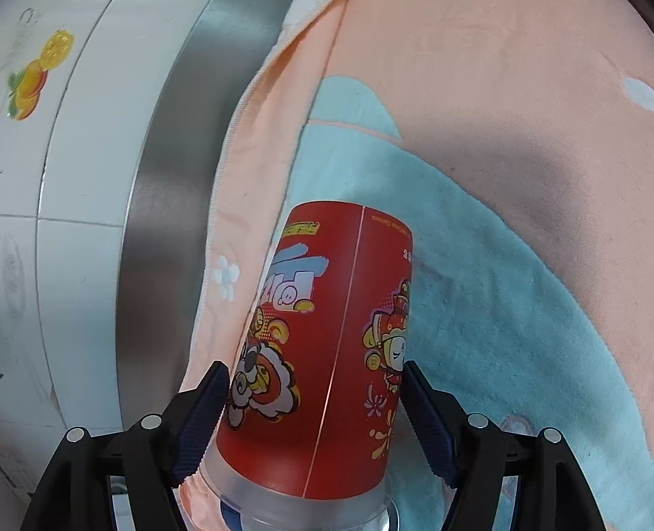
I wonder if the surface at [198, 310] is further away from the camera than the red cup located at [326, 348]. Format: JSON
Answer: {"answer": true}
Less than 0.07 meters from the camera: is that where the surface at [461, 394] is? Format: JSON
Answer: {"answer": false}
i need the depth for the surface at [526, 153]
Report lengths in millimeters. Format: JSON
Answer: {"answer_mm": 92}
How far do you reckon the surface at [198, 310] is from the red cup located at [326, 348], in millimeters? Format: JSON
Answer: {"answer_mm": 236}
